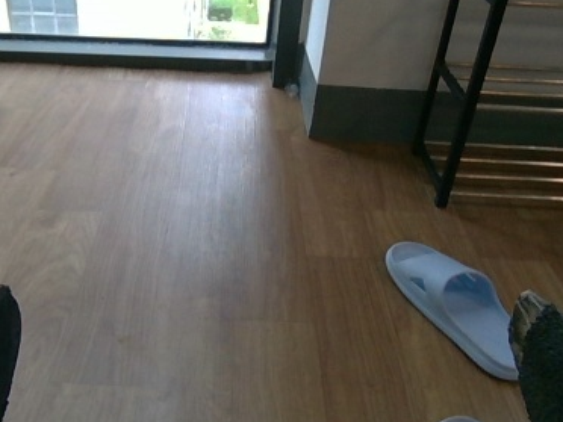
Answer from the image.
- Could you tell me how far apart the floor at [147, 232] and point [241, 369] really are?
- 29.6 cm
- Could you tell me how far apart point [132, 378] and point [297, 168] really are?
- 53.2 cm
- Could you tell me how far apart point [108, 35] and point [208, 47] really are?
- 36.0 cm
